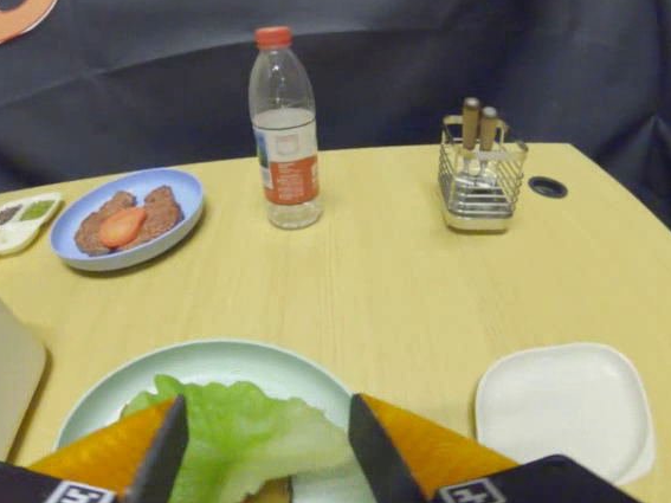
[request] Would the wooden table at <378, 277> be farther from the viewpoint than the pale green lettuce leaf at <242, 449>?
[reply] yes
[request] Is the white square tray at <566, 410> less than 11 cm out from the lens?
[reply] no
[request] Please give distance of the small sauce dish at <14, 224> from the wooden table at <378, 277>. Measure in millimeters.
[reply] 519 mm
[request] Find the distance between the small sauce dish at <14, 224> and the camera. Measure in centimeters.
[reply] 41.6 cm
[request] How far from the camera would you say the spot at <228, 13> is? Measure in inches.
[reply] 20.1 in
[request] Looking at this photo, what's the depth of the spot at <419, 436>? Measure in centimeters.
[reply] 11.1 cm
